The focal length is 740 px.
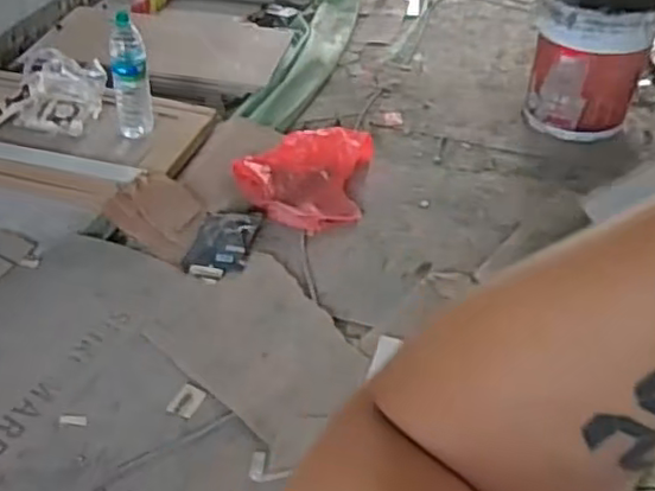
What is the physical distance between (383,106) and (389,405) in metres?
2.003

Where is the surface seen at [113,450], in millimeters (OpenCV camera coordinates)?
(-374, 357, 1254)

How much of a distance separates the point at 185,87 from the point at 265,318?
0.822m

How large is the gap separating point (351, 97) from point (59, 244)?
0.992 m

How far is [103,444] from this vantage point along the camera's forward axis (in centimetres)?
126.1

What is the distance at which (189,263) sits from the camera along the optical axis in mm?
1638

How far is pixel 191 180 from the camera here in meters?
1.824

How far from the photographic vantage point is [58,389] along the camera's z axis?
4.475 feet

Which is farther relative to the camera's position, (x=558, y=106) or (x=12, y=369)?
(x=558, y=106)

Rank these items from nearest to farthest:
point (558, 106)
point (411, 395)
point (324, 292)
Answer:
1. point (411, 395)
2. point (324, 292)
3. point (558, 106)

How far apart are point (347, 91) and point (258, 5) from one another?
0.636 metres

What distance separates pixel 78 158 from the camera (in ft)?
6.108

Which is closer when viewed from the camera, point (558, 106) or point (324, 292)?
point (324, 292)

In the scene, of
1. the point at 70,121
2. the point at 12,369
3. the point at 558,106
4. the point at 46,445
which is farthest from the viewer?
the point at 558,106

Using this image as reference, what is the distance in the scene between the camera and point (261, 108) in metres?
2.099

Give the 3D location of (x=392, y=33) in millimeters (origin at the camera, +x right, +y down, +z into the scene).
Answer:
(207, -715, 2569)

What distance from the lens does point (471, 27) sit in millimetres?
2705

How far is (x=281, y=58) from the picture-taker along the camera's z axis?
2295 millimetres

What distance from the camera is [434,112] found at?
223.9cm

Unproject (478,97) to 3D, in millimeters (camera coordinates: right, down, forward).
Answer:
(446, -448, 2344)

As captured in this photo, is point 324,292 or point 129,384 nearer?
point 129,384

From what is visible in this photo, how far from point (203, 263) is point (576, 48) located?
1075 mm

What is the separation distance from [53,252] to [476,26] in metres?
1.738
